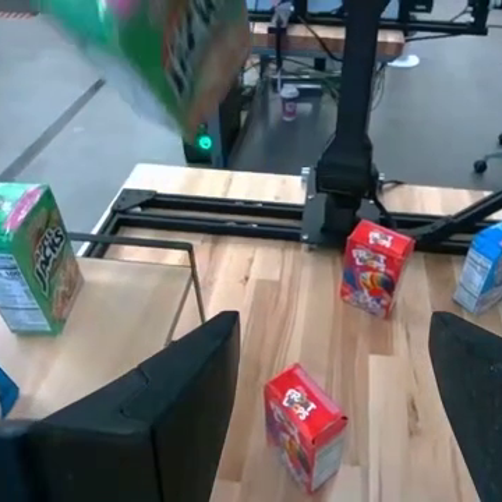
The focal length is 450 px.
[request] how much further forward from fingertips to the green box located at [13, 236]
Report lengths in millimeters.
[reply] 224 millimeters.
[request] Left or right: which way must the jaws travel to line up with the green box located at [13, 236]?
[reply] Left.
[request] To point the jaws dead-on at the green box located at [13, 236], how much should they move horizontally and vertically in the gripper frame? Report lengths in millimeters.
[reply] 226 millimeters to the left; 46 millimeters down.
